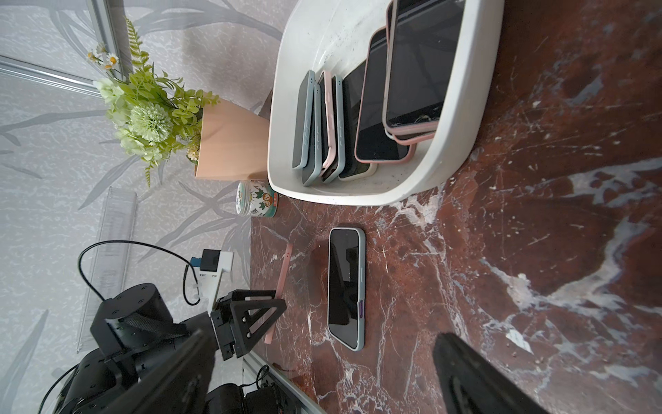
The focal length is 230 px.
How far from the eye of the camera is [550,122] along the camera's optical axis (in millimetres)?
164

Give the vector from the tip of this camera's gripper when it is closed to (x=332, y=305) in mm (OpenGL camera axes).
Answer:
(13, -85, -253)

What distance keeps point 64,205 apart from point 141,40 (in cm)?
45.0

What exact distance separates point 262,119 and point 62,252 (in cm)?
60.4

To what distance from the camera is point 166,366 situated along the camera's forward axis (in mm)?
73

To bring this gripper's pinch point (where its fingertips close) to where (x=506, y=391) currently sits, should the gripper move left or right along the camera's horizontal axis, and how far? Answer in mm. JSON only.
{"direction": "right", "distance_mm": 50}

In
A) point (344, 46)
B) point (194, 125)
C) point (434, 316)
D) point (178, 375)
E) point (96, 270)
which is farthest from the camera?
point (96, 270)

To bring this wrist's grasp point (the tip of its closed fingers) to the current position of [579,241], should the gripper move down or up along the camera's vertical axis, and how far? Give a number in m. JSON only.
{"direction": "up", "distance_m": 0.031}

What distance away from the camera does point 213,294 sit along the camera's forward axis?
0.35 metres

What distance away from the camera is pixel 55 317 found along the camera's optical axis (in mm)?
569

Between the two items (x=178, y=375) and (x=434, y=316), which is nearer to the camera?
(x=178, y=375)

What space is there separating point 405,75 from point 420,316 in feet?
0.73

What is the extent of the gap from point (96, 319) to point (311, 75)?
0.43 metres

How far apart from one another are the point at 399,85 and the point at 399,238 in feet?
0.49

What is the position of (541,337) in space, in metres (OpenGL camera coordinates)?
(0.151, -0.083, -0.160)

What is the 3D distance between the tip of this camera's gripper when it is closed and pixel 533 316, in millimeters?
166

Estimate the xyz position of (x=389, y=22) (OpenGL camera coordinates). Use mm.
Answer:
(70, 183, -246)

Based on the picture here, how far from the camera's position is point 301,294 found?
1.498 feet

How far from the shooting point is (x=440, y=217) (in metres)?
0.23

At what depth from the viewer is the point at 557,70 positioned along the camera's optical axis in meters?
0.16

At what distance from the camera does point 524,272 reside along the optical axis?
171mm

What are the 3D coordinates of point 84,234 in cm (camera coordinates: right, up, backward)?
(-64.3, -6.5, -62.5)

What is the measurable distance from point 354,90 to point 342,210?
16.4 cm

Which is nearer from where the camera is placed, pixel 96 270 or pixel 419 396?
pixel 419 396

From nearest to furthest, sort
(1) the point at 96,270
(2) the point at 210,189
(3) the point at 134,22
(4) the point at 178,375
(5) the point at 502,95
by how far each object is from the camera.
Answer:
1. (4) the point at 178,375
2. (5) the point at 502,95
3. (3) the point at 134,22
4. (1) the point at 96,270
5. (2) the point at 210,189

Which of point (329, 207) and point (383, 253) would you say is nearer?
point (383, 253)

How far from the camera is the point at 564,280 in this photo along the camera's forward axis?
0.502ft
